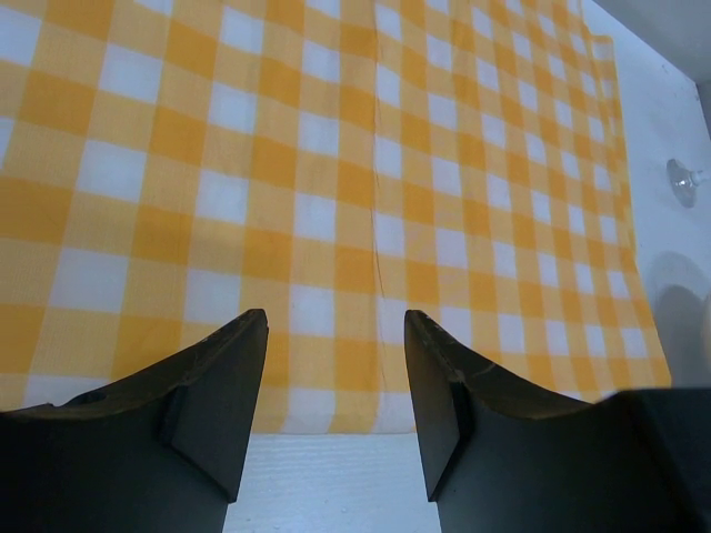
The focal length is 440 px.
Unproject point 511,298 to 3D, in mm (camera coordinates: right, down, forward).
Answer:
(108, 18, 305)

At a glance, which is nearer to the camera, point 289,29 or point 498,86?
point 289,29

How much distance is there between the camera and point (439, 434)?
9.7cm

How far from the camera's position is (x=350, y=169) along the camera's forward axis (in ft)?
0.842

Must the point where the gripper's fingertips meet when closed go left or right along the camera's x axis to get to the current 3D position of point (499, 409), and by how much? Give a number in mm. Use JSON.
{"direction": "right", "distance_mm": 27}

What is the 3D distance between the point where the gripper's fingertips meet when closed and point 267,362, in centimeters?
6.7

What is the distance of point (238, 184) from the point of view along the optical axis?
0.717 feet

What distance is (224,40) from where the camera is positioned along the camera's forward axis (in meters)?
0.235

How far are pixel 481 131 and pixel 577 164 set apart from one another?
125 millimetres

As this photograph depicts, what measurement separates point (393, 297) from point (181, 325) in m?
0.117

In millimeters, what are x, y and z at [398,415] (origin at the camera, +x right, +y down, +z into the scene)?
(21, 76, 231)

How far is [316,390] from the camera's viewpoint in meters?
0.209

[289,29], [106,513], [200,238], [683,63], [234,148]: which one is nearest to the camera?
[106,513]

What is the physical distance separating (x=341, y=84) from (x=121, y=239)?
0.160 m

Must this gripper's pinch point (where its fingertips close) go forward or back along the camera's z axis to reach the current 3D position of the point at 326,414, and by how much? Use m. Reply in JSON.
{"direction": "forward", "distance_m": 0.059}

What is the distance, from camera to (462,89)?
33.1 cm

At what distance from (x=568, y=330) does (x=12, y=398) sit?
1.100ft

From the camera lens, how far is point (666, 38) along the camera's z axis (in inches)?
25.03

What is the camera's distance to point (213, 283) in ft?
0.655

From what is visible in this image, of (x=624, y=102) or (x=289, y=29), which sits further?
(x=624, y=102)

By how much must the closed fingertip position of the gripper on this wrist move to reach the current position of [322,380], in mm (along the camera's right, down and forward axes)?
(-12, 36, 62)

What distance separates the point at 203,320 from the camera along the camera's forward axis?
19.2cm

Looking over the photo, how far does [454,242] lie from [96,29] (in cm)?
22.7

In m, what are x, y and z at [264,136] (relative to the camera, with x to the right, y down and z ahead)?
(-0.050, -0.074, 0.233)

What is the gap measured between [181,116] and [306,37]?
10.2 cm

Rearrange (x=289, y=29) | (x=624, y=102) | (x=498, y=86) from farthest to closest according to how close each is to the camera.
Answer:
(x=624, y=102) → (x=498, y=86) → (x=289, y=29)
